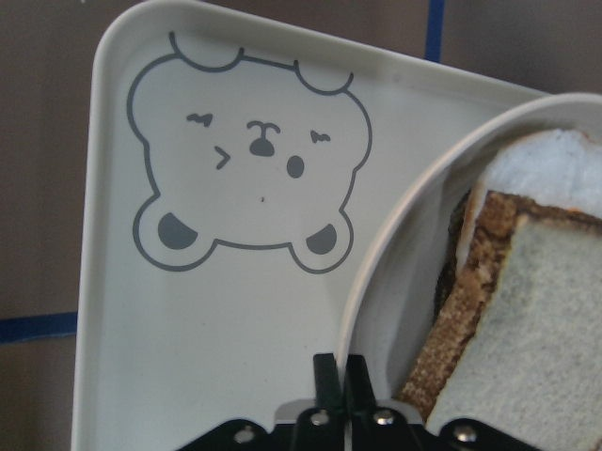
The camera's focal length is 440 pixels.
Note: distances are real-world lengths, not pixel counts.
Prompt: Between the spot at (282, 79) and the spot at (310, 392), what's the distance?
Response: about 15.6cm

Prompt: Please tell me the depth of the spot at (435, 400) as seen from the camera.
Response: about 18.6cm

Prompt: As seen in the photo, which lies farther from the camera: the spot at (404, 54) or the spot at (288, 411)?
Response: the spot at (404, 54)

